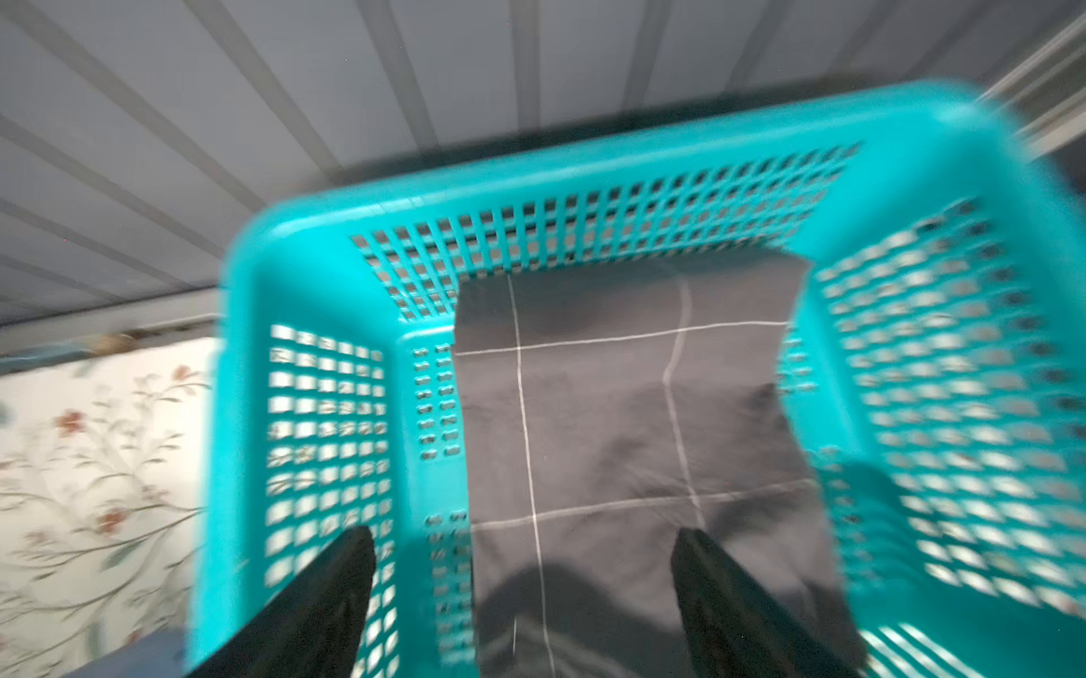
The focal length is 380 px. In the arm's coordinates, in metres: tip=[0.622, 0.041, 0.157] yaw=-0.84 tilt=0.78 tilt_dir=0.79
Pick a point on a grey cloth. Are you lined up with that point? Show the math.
Grey cloth: at (642, 399)
Spot straight below the gripper: (545, 507)
Error right in the image ≈ 0.053 m
Error up in the image ≈ 0.052 m
Image right, in the arm's axes = (cos(yaw), sin(yaw)) = (cos(-0.84), sin(-0.84)) = (0.667, -0.745)
Image up, in the arm's axes = (-sin(yaw), cos(yaw)) = (0.745, 0.667)
Move = error right × image right + error up × image up = 0.053 × (0.667, -0.745) + 0.052 × (0.745, 0.667) = (0.074, -0.005) m
Target = tip + move = (0.622, 0.041) + (0.074, -0.005) = (0.696, 0.036) m
Length of the move = √(0.074² + (-0.005)²) = 0.074 m
Lined up (within 0.02 m)? 0.074 ≥ 0.02, so no
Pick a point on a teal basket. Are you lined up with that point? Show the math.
Teal basket: at (933, 354)
Spot straight below the gripper: (545, 507)
Error right in the image ≈ 0.199 m
Error up in the image ≈ 0.071 m
Image right, in the arm's axes = (cos(yaw), sin(yaw)) = (cos(-0.84), sin(-0.84)) = (0.667, -0.745)
Image up, in the arm's axes = (-sin(yaw), cos(yaw)) = (0.745, 0.667)
Move = error right × image right + error up × image up = 0.199 × (0.667, -0.745) + 0.071 × (0.745, 0.667) = (0.186, -0.101) m
Target = tip + move = (0.622, 0.041) + (0.186, -0.101) = (0.808, -0.060) m
Length of the move = √(0.186² + (-0.101)²) = 0.212 m
Lined up (within 0.02 m)? 0.212 ≥ 0.02, so no
